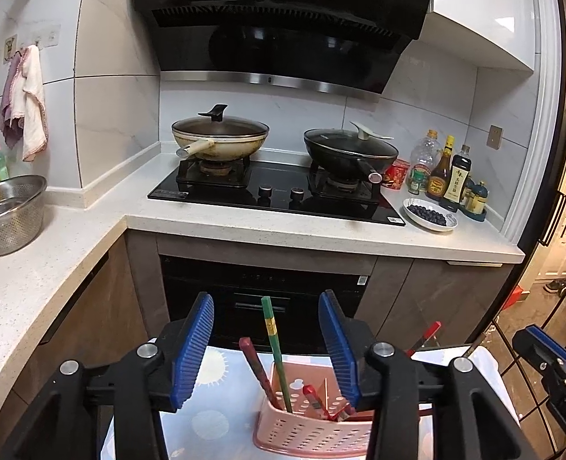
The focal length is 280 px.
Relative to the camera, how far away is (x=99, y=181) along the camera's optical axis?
0.663 m

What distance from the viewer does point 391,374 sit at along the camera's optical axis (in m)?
0.065

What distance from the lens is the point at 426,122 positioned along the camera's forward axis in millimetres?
1080

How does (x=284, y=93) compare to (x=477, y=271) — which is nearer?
(x=477, y=271)

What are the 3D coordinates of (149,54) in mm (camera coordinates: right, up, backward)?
(-494, 664, -804)

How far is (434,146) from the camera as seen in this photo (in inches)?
41.32

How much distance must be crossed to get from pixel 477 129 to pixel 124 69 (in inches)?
57.77

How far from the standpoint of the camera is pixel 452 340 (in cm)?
95.4

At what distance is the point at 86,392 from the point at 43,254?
57.9cm

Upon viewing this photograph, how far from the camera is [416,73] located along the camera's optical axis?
3.189 ft

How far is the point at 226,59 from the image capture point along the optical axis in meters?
0.869

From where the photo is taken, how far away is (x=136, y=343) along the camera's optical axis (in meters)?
0.766

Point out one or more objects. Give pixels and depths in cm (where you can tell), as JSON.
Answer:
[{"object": "pink perforated basket", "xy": [309, 427], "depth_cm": 21.8}, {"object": "green chopstick", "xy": [271, 329], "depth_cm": 24.3}, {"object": "steel colander", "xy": [5, 213]}, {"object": "L-shaped counter", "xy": [309, 225], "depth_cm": 70.3}, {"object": "cloth-covered table", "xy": [218, 449], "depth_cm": 26.4}]

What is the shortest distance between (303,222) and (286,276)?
155mm

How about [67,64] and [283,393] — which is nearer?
[283,393]

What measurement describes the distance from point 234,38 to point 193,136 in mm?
415

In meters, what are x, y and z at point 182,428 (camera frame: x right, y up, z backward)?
(-0.127, -0.264, -0.279)

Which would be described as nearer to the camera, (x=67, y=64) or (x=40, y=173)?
(x=67, y=64)
